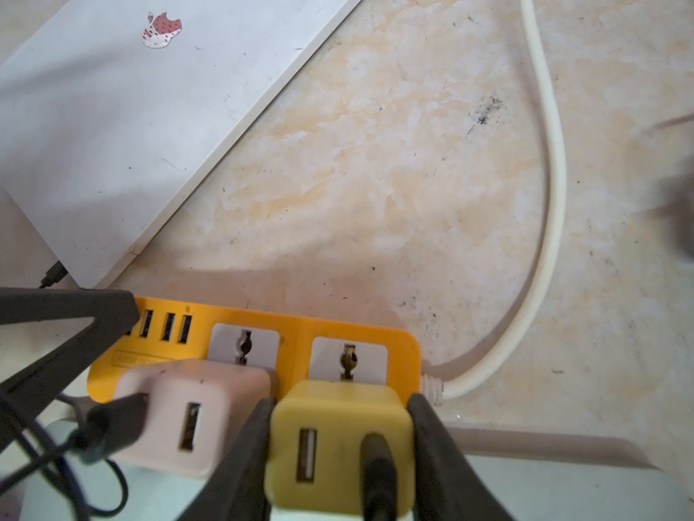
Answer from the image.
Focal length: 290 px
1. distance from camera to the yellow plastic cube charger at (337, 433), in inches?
The yellow plastic cube charger at (337, 433) sits about 2.9 inches away.
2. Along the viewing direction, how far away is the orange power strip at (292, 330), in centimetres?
It's about 13.5 centimetres away.
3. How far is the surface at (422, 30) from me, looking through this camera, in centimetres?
Roughly 20.4 centimetres.
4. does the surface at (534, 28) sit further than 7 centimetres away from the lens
yes
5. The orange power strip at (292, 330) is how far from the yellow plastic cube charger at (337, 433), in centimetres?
Just about 6.6 centimetres.
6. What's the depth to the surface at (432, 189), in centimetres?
About 17.6 centimetres from the camera.
